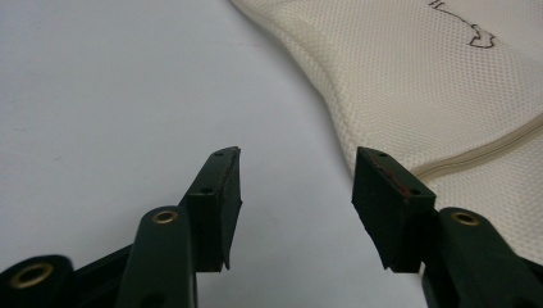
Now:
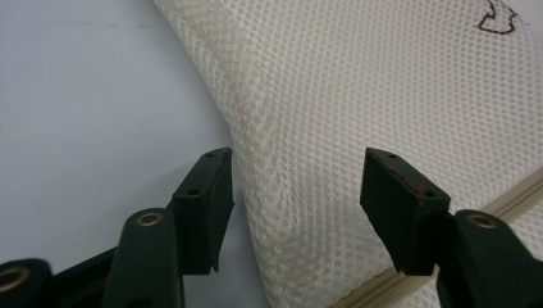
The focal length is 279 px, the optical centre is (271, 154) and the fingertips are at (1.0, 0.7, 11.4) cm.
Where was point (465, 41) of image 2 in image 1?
[461, 54]
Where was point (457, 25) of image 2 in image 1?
[454, 45]
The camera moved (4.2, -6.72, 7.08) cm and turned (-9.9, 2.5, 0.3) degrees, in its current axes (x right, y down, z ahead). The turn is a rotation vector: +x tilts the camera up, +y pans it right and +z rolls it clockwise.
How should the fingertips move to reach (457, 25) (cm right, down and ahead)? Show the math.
Same point in image 1: (454, 45)
Lens distortion: small
With the camera's turn undone = (454, 45) rotated by (9.9, -2.5, -0.3) degrees = (451, -12)
Shift in y = -12 - 25 = -37 px
Pixels from centre = -12 - 154 = -166 px
Depth = (focal length × move down - pixels from centre × move ahead) / shift = (279 × (-6.72) - (-166) × 7.08) / (-37) = (-1874.88 - (-1175.28)) / (-37) = -699.6 / (-37) = 18.9 cm
Right of the camera ≈ 12.8 cm
Down from the camera ≈ -8.8 cm
Offset = (right, down, depth) - fingertips = (12.8, -8.8, 18.9) - (1.0, 0.7, 11.4) = (11.8, -9.5, 7.5) cm
Between the fingers? no
